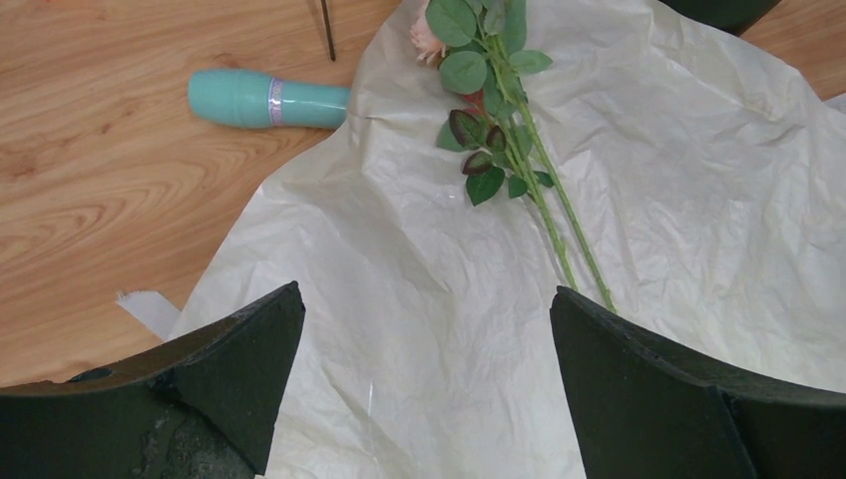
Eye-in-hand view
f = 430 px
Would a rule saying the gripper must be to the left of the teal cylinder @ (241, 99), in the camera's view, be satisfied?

No.

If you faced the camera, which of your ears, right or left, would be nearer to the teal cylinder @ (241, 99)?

Right.

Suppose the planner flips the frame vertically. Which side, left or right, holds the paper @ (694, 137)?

Right.

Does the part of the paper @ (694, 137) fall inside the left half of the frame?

No.

